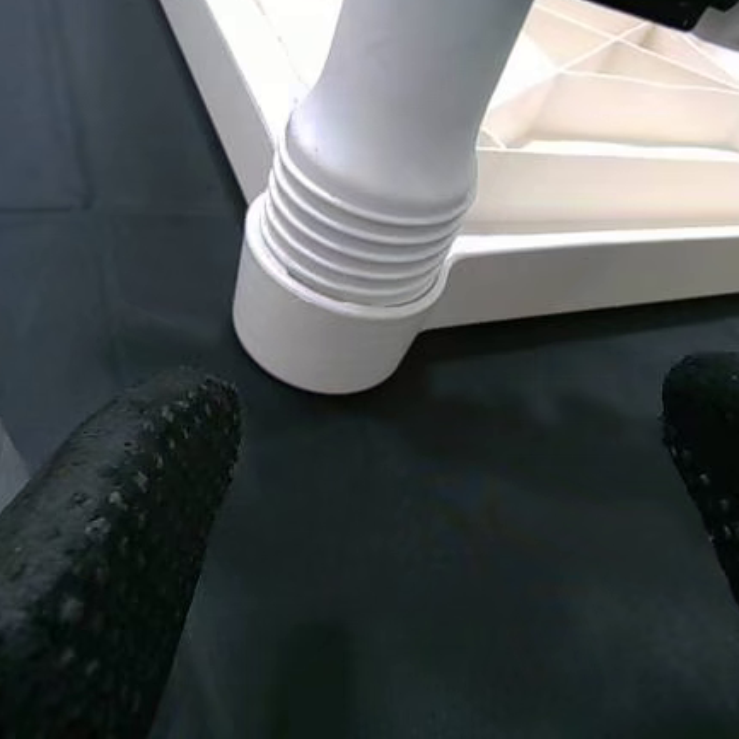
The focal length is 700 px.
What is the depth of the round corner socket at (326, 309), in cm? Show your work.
Real span: about 4.7 cm
Opposite edges: (240, 275), (411, 342)
Apparent span = sqrt((411 - 240)^2 + (342 - 275)^2) = 184 px
Distance = focal length * real span / apparent span = 700 * 4.7 / 184 = 17.9 cm
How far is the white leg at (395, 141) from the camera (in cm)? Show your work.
Real span: about 4.0 cm
Opposite edges: (298, 110), (475, 168)
Apparent span = sqrt((475 - 298)^2 + (168 - 110)^2) = 186 px
Distance = focal length * real span / apparent span = 700 * 4.0 / 186 = 15.1 cm
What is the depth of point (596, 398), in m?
0.215
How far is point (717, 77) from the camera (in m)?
0.403
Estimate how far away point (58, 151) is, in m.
0.213
